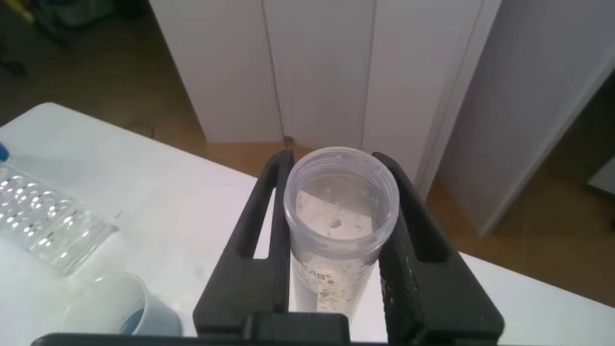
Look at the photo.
Please estimate how far the surface at (148, 129) lies from the surface at (398, 104). [metres]
about 1.49 m
How far is the surface at (579, 205) from me, looking through this camera (metres)?
about 1.20 m
distance from the surface at (158, 40) to the surface at (579, 205) (metres)?
about 2.88 m
I want the depth gap: how far behind the surface at (420, 69) is the surface at (158, 40) (metres)?
about 1.72 m
Is it the surface at (184, 127) or the surface at (398, 104) that's farther from the camera?
the surface at (184, 127)
